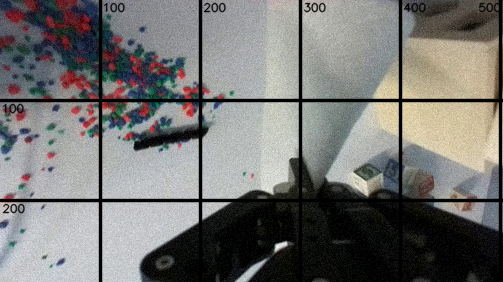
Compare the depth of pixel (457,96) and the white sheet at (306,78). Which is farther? pixel (457,96)
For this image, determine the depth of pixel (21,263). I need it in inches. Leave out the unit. 11.9
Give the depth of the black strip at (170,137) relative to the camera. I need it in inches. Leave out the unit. 12.1
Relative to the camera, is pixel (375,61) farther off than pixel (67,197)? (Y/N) N
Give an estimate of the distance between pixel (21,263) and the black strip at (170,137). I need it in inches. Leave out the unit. 8.1
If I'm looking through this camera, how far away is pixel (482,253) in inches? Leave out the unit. 3.6
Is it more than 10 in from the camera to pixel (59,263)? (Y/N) Y
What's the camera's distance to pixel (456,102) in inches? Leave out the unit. 11.1
